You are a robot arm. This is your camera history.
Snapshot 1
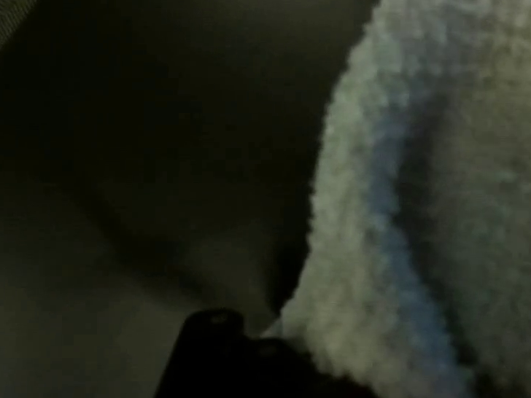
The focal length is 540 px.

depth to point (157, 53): 0.15 m
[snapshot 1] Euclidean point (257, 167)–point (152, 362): 0.07 m
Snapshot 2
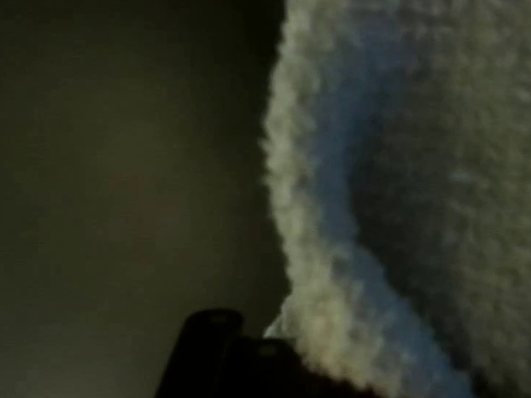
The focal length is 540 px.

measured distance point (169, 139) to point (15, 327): 0.12 m
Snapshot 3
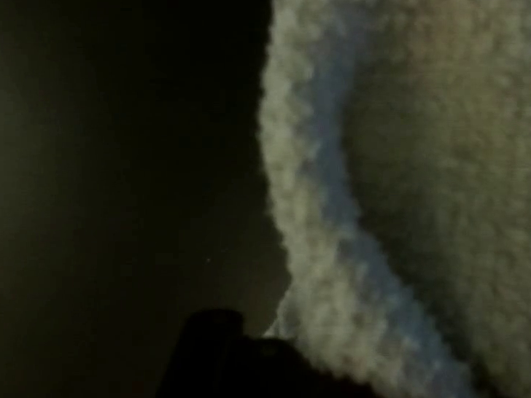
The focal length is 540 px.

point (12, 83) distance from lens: 0.21 m
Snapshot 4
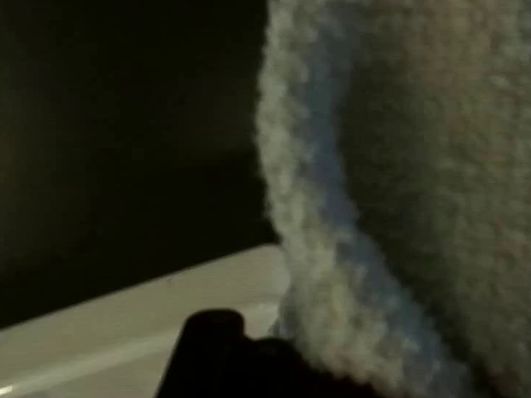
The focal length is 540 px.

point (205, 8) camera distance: 0.32 m
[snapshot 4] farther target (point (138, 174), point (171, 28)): Point (138, 174)
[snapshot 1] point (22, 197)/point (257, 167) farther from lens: Point (22, 197)
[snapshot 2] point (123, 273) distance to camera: 0.21 m
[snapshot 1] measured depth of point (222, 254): 0.15 m
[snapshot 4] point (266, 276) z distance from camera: 0.37 m
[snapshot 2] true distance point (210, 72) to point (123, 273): 0.09 m
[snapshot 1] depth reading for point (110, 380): 0.18 m
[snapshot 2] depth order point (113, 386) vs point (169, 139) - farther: Point (113, 386)
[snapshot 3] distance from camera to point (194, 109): 0.20 m
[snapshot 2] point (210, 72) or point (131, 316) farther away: Point (131, 316)
